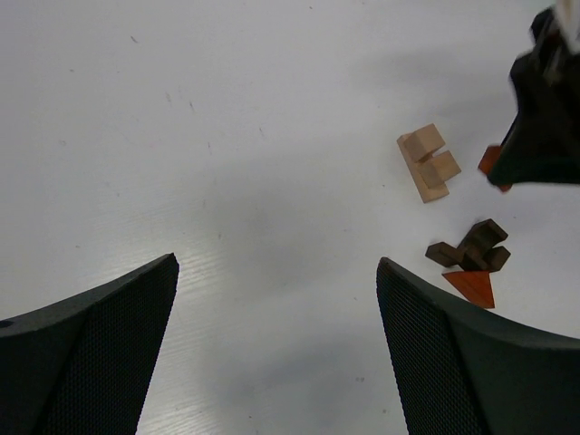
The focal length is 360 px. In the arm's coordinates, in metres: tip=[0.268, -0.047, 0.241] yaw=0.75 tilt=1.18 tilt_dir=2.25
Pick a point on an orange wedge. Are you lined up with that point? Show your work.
Orange wedge: at (471, 287)
Spot straight below the gripper: (245, 300)
Gap right in the image ≈ 0.251 m
Gap up in the image ≈ 0.017 m
Image right, in the arm's axes = (cos(yaw), sin(yaw)) = (cos(0.75), sin(0.75)) = (0.732, 0.682)
Image up, in the arm's axes = (-sin(yaw), cos(yaw)) = (-0.682, 0.732)
Move = gap right · image right + gap up · image up = 0.251 · (0.732, 0.682) + 0.017 · (-0.682, 0.732) = (0.172, 0.184) m
Goal = tip + move = (0.268, -0.047) + (0.172, 0.184) = (0.440, 0.137) m
Length of the move = √(0.172² + 0.184²) = 0.252 m
Lined up (within 0.02 m)? 0.252 ≥ 0.02, so no
